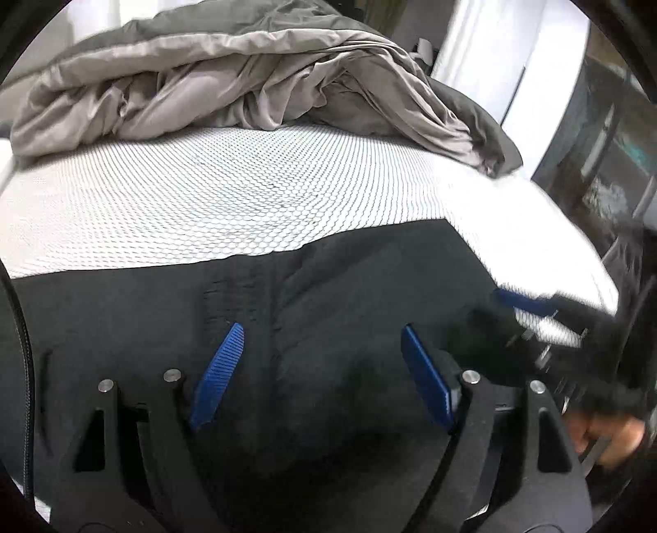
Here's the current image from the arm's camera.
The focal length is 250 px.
distance from camera to the spot at pixel (x=306, y=49) ... 37 centimetres
distance the spot at pixel (x=300, y=315) to the spot at pixel (x=405, y=288) ... 10 centimetres
camera range to the pants at (x=329, y=329) ... 19 centimetres
the spot at pixel (x=131, y=409) observed depth ... 5 centimetres
the spot at pixel (x=300, y=315) depth ... 19 centimetres
